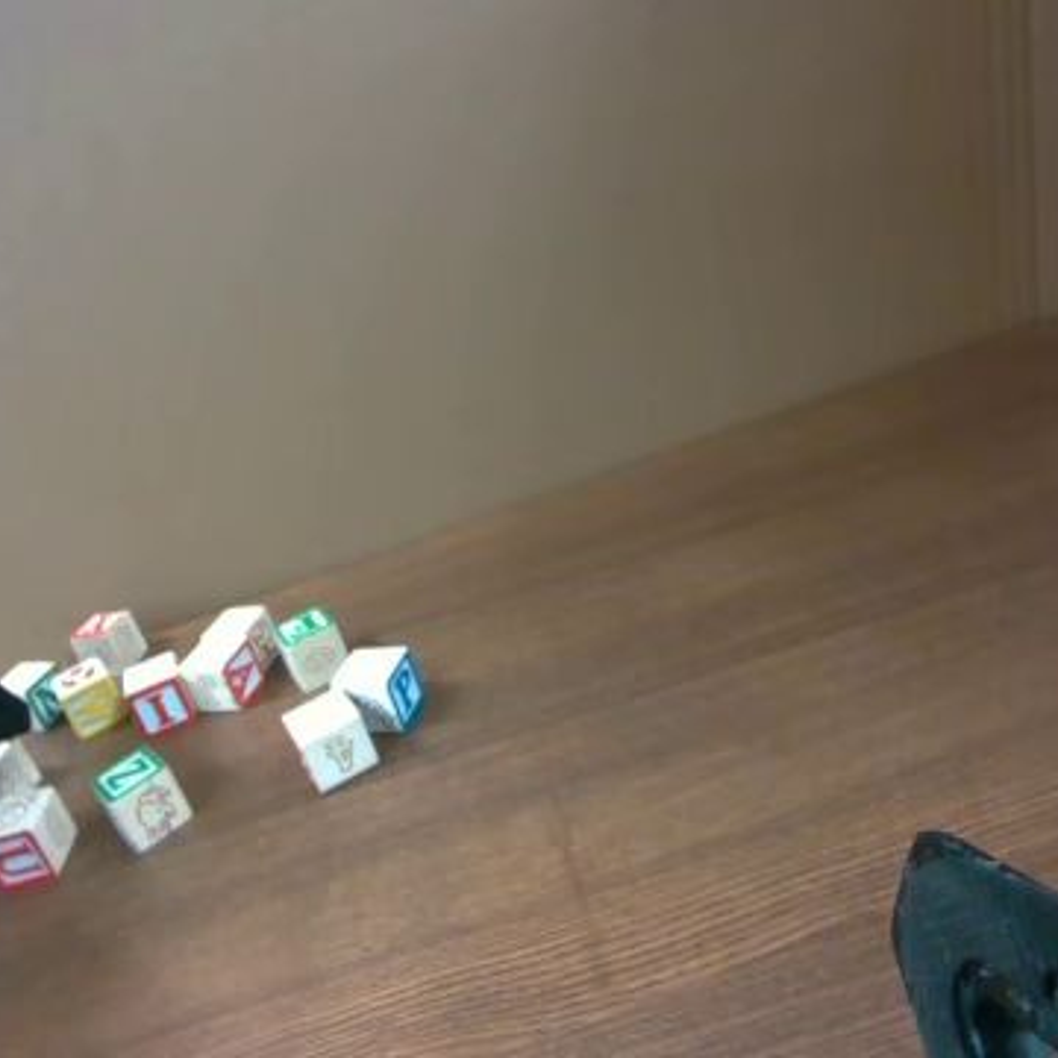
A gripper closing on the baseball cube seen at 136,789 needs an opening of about 32 millimeters.
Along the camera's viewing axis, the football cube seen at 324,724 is 428 millimeters out.
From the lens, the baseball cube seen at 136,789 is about 428 millimeters away.
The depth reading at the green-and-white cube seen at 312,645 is 504 millimeters.
